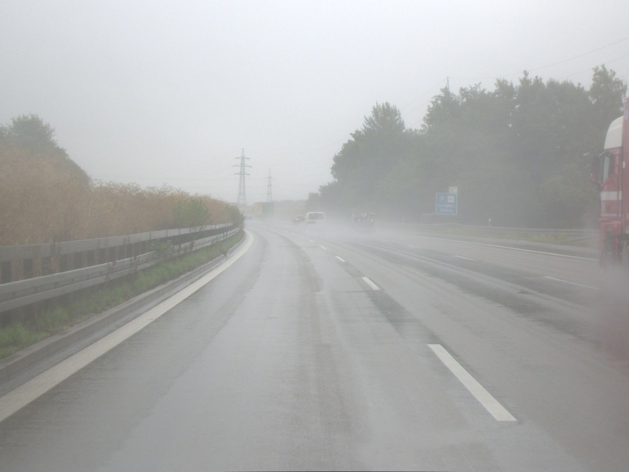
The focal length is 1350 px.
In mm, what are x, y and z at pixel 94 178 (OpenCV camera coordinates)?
(-4055, -1056, 24939)

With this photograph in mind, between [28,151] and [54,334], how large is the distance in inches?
197

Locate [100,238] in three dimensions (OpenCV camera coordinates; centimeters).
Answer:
(-398, 6, 2514)

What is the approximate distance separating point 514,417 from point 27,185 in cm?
1095

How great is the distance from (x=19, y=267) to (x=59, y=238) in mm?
1836

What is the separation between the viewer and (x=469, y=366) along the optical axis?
533 inches

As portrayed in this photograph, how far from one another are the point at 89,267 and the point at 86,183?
3018mm

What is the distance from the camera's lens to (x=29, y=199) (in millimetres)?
19584

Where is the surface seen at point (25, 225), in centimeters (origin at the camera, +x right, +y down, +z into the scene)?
(-381, -13, 1781)

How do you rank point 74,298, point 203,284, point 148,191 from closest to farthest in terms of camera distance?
point 74,298 < point 203,284 < point 148,191

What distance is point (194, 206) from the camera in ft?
154

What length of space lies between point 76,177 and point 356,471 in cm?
1762

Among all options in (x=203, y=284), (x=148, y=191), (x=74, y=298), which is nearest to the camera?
(x=74, y=298)

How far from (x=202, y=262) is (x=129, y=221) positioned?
7371 mm

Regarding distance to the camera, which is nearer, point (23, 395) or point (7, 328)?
point (23, 395)

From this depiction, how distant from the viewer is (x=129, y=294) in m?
23.7

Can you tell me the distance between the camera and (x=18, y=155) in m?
19.4

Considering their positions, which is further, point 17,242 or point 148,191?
point 148,191

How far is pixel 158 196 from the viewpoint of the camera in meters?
36.7

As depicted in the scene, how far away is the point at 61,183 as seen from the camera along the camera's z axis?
23970 mm

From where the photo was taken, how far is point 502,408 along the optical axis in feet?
35.8

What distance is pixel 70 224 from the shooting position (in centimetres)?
2314

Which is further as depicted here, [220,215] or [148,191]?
[220,215]
